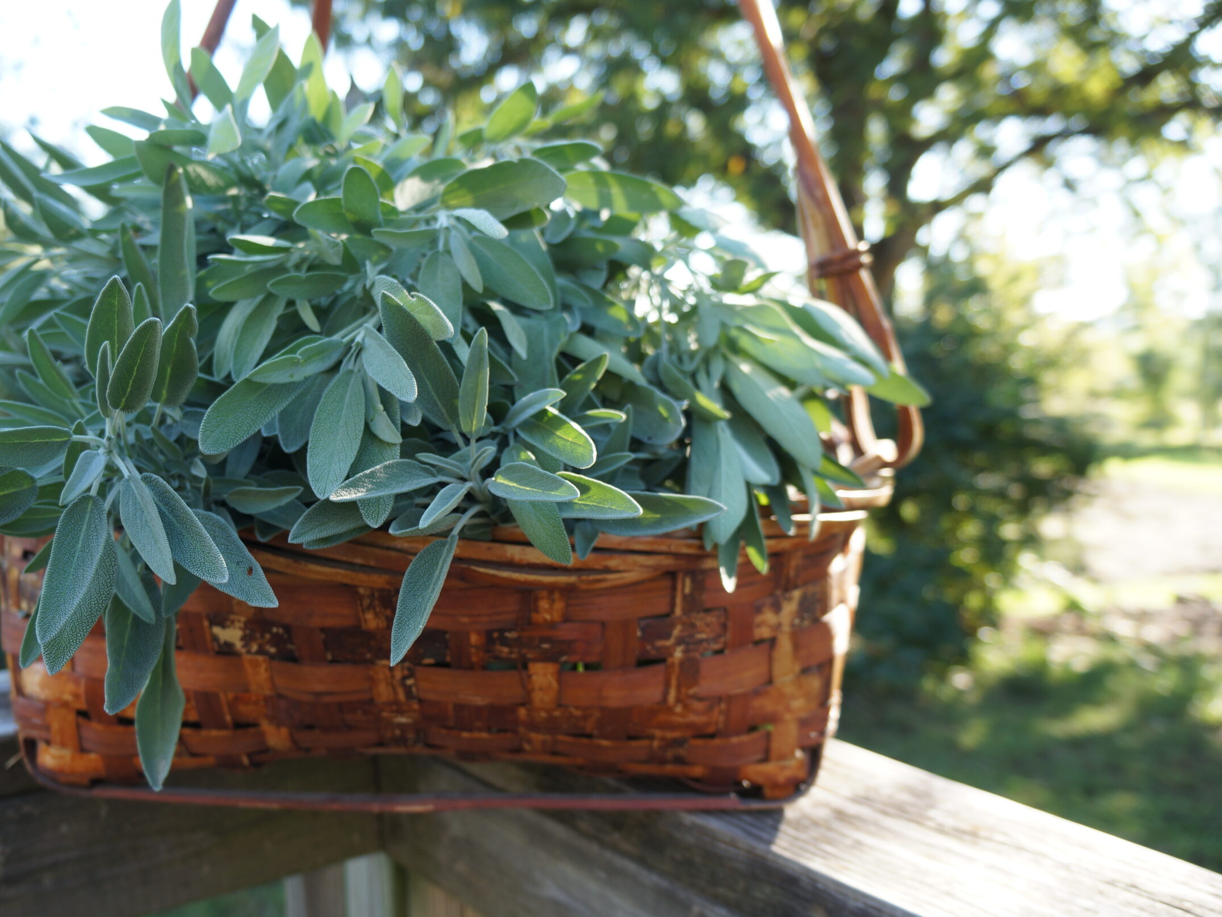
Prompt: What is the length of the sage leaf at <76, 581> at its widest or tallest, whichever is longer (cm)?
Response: 6.1 centimeters.

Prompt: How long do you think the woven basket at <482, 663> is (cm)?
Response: 38.3 centimeters.

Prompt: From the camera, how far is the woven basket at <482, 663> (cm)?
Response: 46.0 centimeters.

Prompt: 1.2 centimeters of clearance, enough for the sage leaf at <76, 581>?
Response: No.

